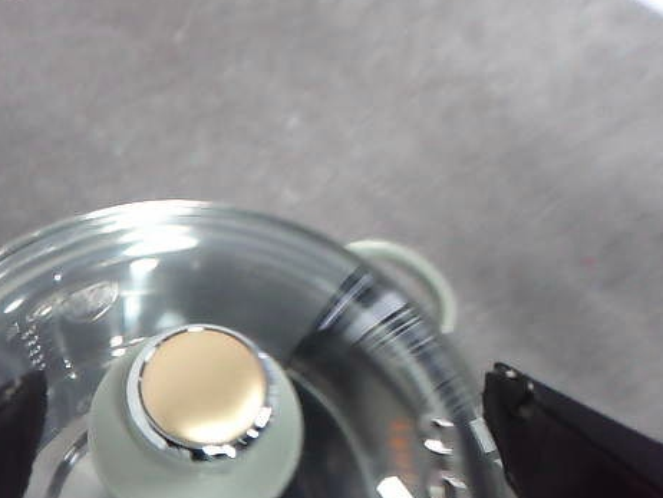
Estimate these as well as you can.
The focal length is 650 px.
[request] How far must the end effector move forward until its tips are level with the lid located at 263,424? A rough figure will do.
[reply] 0.06 metres
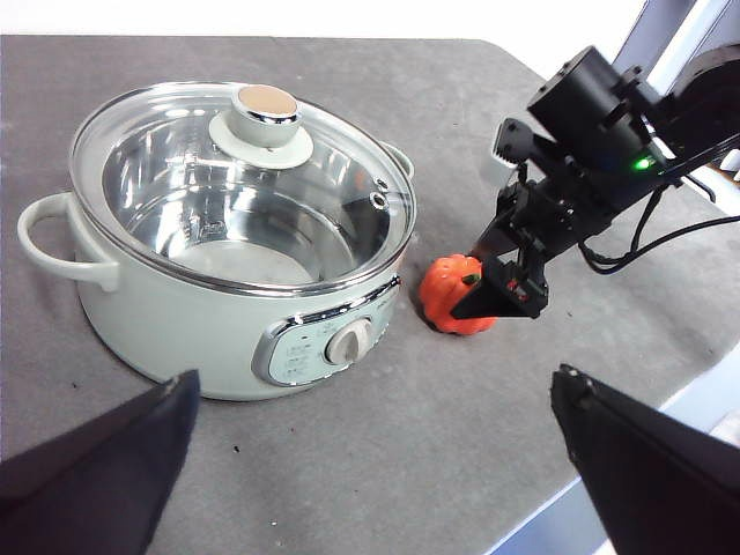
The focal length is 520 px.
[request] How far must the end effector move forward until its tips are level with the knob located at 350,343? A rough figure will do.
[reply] 0.21 metres
